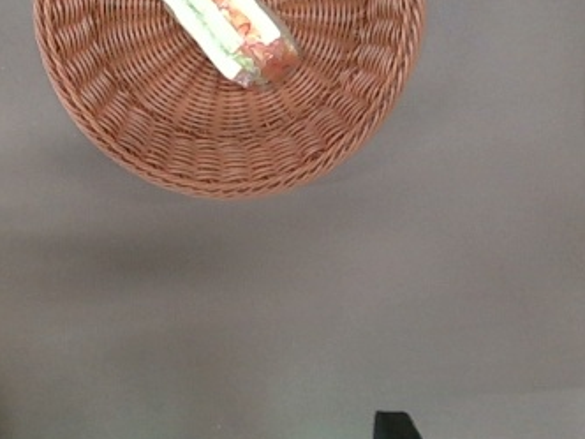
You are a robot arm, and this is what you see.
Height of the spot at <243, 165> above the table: 37 mm
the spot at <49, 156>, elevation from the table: 0 mm
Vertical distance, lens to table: 588 mm
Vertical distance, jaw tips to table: 452 mm
